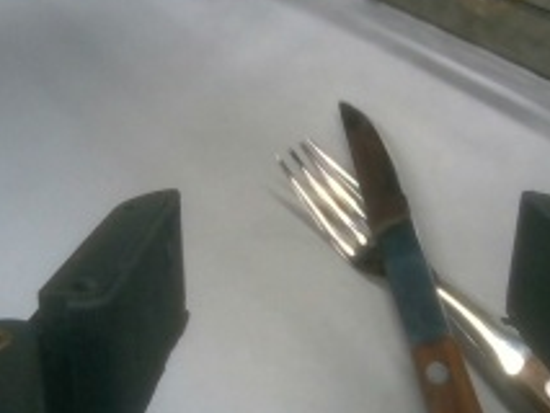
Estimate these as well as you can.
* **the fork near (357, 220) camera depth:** 0.201 meters.
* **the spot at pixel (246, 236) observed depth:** 0.209 meters.
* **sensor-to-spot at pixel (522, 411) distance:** 0.153 meters.
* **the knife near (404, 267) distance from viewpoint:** 0.178 meters.
